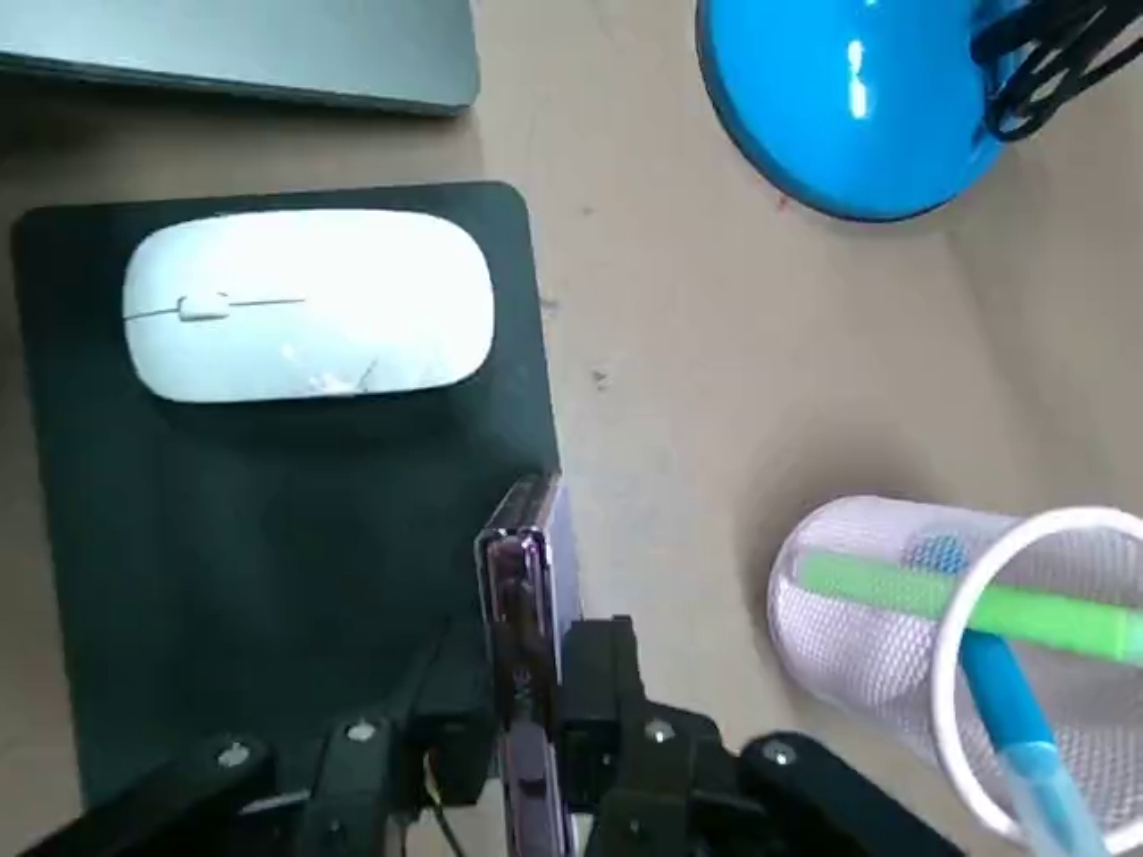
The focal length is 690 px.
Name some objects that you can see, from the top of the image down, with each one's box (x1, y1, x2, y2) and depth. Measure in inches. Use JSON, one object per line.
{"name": "gray laptop", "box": [0, 0, 479, 112], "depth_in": 8.2}
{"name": "blue lamp base", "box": [697, 0, 1020, 223], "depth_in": 10.5}
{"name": "black mouse pad", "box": [13, 184, 557, 802], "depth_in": 8.9}
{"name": "white computer mouse", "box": [123, 211, 495, 404], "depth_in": 8.1}
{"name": "white mesh pen holder", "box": [768, 496, 1143, 853], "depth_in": 8.1}
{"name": "blue marker", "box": [904, 536, 1109, 857], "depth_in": 6.5}
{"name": "green marker", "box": [795, 552, 1143, 664], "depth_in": 7.3}

